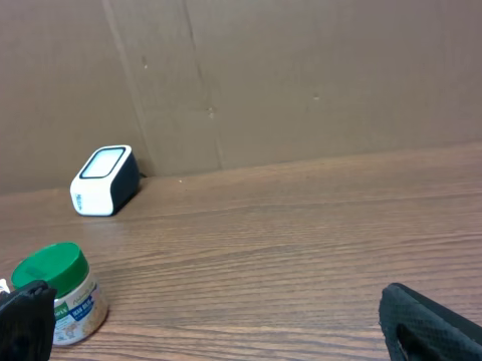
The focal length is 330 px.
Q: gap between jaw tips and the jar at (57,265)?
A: My estimate: 276 millimeters.
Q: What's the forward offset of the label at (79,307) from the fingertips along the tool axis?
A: Approx. 164 millimeters.
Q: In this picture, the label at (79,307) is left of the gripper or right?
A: For the label at (79,307), it's left.
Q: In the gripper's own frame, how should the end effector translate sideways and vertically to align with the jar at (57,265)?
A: Move the gripper 163 millimeters left and 135 millimeters down.
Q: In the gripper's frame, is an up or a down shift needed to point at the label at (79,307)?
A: Move the gripper down.
